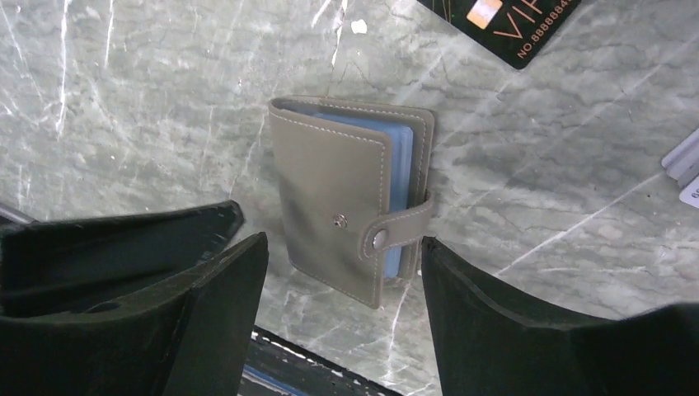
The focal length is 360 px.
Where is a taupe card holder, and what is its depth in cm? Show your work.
Position in the image: (343, 230)
Opposite edges: (348, 295), (352, 102)
Apparent span = √((352 - 348)² + (295 - 102)²) = 193 px
Actual span ≈ 10.6 cm
Distance from the camera = focal length · actual span / apparent span = 360 · 10.6 / 193 = 19.8 cm
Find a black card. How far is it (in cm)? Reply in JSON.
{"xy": [510, 25], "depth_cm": 13.5}
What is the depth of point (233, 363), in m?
0.109
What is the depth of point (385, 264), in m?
0.194
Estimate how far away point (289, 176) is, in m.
0.185
